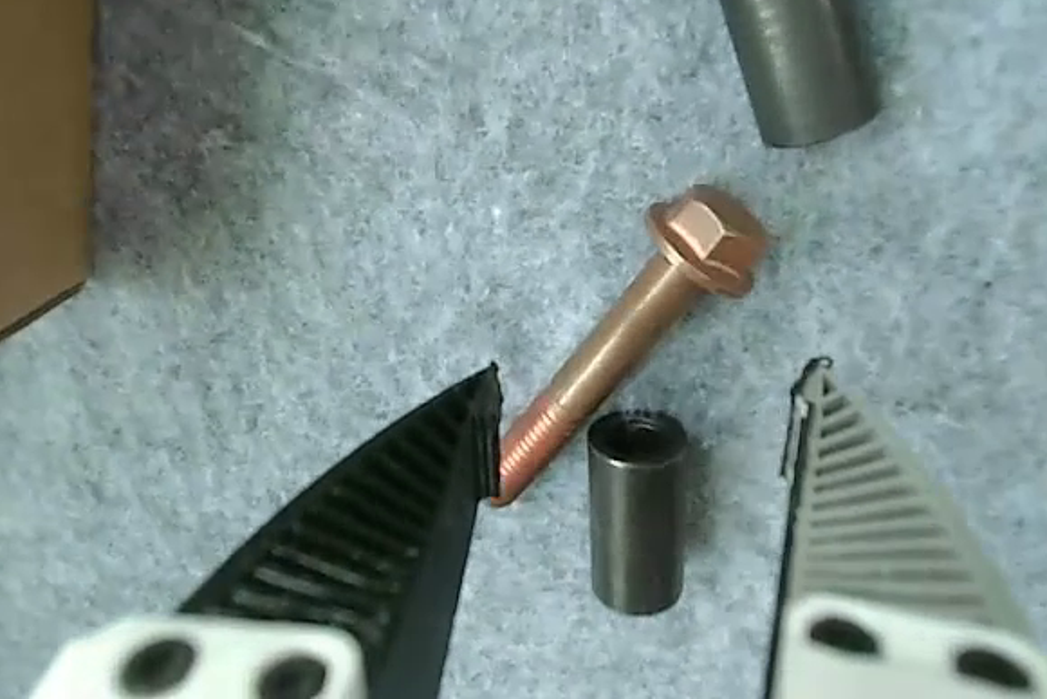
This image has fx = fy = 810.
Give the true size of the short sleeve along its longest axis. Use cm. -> 3.8
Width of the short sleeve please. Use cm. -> 1.7
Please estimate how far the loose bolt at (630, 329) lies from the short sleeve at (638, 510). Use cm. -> 3.3
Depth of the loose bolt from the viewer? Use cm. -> 13.8
